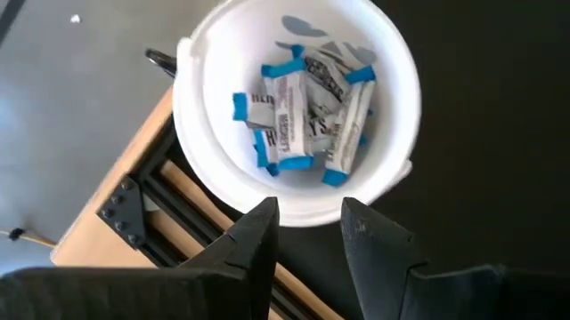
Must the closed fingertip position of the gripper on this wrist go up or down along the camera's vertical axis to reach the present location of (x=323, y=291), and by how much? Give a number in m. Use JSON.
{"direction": "down", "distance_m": 0.113}

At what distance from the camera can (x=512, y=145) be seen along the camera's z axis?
0.846 ft

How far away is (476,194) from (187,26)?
1250mm

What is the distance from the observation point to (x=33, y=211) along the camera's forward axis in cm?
141.9

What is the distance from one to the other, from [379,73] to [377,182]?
0.08 metres

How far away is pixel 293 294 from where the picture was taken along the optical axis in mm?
297

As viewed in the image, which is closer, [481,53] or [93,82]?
[481,53]

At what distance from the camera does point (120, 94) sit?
4.182ft

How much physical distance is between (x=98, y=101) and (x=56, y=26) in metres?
0.39

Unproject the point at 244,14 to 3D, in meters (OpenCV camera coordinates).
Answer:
(-0.027, -0.096, 0.186)

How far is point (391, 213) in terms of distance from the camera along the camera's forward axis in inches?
11.04

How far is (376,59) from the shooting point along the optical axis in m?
0.19

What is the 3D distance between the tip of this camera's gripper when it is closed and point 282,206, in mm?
82

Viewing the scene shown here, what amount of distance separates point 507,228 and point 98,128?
1.51 m

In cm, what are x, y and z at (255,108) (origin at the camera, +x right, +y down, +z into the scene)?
(-2.7, -4.5, 24.2)

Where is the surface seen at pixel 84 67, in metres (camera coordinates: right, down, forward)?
(-0.916, -0.431, 1.288)

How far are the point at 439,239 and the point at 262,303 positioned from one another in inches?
10.06

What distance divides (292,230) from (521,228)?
213mm

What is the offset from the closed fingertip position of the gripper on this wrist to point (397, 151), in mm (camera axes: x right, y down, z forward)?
(56, -26, 63)

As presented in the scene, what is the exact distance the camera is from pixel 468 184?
10.51 inches

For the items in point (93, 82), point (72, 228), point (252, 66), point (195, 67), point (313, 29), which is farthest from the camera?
point (93, 82)

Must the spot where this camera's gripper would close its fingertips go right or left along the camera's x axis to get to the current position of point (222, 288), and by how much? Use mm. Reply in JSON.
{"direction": "left", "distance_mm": 19}

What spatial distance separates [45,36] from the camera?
4.266 ft

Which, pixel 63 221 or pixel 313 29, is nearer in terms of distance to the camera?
pixel 313 29

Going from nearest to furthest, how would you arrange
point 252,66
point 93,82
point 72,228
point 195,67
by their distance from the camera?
point 195,67, point 252,66, point 72,228, point 93,82

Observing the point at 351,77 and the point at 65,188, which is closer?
the point at 351,77

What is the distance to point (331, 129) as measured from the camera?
0.23 metres
